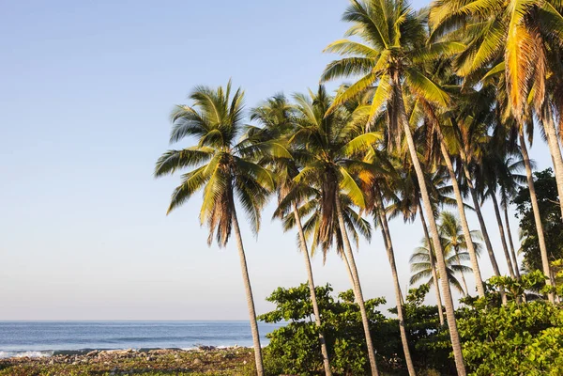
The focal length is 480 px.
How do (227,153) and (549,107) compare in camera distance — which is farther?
(227,153)

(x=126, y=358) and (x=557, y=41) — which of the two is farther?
(x=126, y=358)

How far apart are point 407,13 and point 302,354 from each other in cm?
1264

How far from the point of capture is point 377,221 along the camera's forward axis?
30.0 m

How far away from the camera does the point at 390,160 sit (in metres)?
27.4

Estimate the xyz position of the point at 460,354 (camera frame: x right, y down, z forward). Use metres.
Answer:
(4.89, 4.56, 13.13)

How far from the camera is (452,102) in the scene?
17859mm

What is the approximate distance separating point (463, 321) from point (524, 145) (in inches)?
379

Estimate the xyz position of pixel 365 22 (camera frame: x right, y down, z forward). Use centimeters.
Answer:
(268, -529, 1531)

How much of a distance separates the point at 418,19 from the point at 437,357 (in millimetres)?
13368

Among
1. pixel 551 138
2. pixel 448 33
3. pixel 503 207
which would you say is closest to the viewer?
pixel 551 138

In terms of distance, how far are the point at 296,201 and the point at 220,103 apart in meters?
5.31

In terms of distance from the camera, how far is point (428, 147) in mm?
20188

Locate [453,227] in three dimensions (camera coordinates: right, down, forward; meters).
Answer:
(14.91, 3.45, 41.53)

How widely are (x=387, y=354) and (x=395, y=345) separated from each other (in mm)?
603

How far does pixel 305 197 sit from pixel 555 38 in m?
12.9

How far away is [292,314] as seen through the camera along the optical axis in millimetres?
18688

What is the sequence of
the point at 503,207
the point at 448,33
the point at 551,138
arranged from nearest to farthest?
the point at 551,138 → the point at 448,33 → the point at 503,207

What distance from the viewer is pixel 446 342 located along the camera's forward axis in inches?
714

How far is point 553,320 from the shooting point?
12.6m

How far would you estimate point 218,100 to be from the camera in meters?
18.6

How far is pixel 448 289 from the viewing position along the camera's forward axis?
13.9 meters

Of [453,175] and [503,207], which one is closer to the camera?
[453,175]
